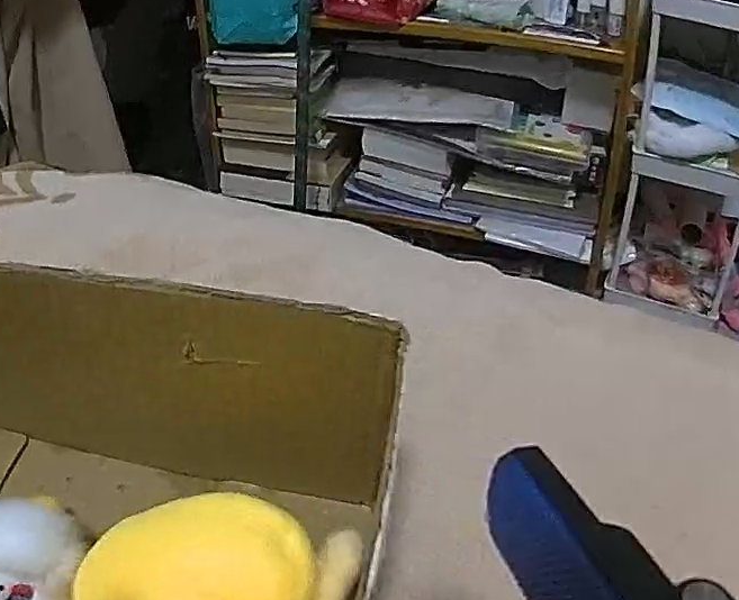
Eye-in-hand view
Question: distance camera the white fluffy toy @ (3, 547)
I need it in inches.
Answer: about 8.7 in

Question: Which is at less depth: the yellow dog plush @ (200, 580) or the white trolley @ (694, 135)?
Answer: the yellow dog plush

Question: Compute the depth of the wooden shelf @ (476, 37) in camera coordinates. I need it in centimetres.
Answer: about 94.0 cm

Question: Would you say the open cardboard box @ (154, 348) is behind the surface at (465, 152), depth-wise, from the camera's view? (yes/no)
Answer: no

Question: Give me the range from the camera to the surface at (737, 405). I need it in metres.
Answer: about 0.368 m

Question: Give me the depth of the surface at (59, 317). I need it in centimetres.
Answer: about 25.0 cm

